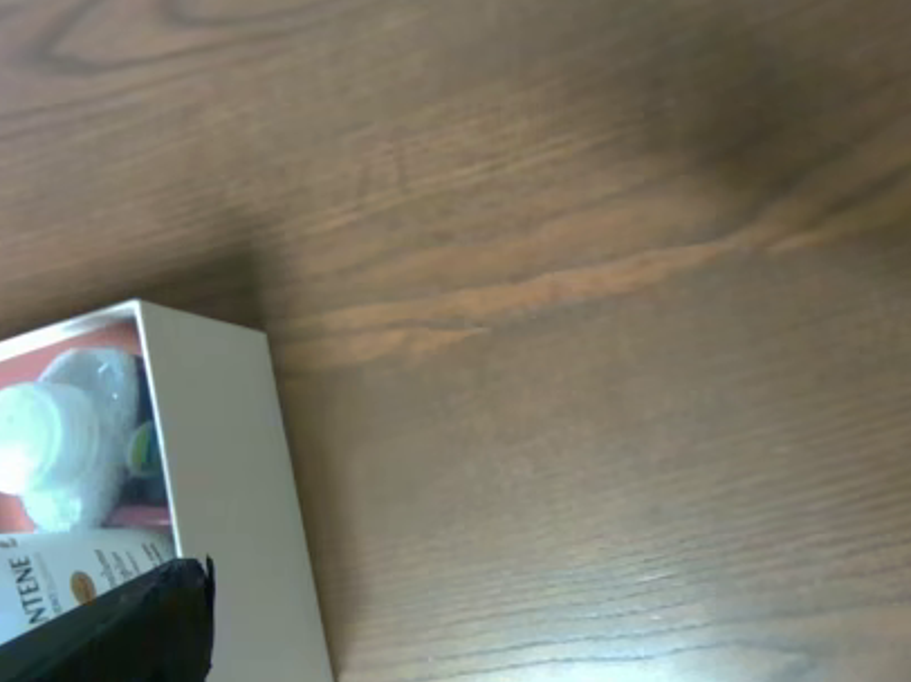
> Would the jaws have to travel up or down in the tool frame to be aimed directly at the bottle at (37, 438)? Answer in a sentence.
In gripper coordinates, pointing straight at the bottle at (37, 438) requires the gripper to move down.
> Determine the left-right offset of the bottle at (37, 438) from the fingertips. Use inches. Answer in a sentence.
I need to move sideways to line up with the bottle at (37, 438), and the move is 7.6 inches left.
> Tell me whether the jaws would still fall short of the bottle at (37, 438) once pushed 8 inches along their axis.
No.
